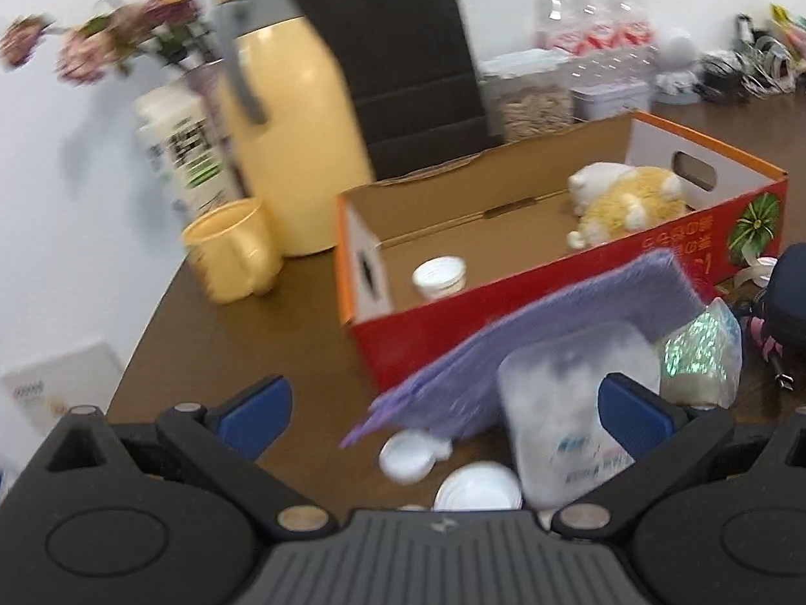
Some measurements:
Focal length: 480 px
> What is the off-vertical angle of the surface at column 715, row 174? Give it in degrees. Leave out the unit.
13
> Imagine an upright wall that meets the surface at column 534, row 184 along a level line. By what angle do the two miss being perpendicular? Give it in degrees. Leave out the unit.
89
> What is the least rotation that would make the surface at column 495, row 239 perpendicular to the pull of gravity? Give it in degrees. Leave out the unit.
2
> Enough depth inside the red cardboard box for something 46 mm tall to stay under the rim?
yes
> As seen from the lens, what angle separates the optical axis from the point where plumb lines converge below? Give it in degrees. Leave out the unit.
57
